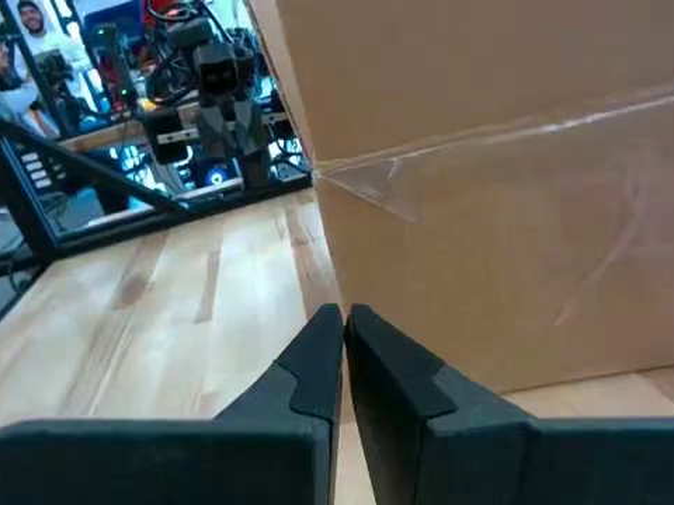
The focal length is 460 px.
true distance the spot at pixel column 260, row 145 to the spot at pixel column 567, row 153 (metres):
0.399
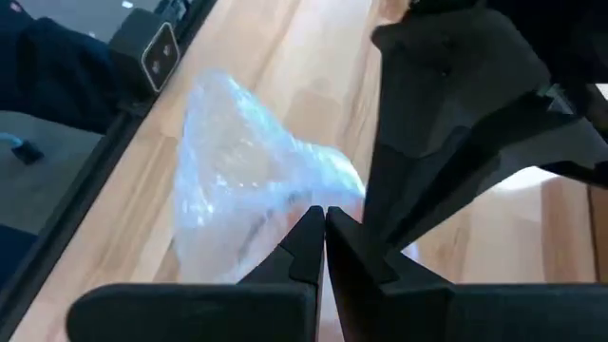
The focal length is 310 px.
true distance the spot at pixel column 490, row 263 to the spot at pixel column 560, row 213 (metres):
0.104
